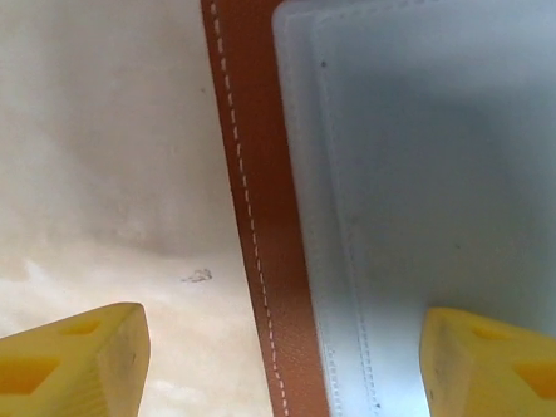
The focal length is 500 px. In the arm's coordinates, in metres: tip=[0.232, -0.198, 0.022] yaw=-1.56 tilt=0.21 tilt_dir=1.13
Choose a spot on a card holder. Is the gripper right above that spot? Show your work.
Card holder: at (487, 121)
Going straight down, the gripper lands at: (290, 308)
Offset right in the image ~ 0.031 m
Offset up in the image ~ 0.042 m
Image right, in the arm's axes = (cos(yaw), sin(yaw)) = (cos(-1.56), sin(-1.56)) = (0.011, -1.000)
Image up, in the arm's axes = (-sin(yaw), cos(yaw)) = (1.000, 0.011)
Move = offset right * image right + offset up * image up = 0.031 * (0.011, -1.000) + 0.042 * (1.000, 0.011) = (0.042, -0.031) m
Goal = tip + move = (0.232, -0.198) + (0.042, -0.031) = (0.274, -0.229) m
Length of the move = sqrt(0.042**2 + (-0.031)**2) = 0.052 m
Lined up (within 0.02 m)? 0.052 >= 0.02, so no
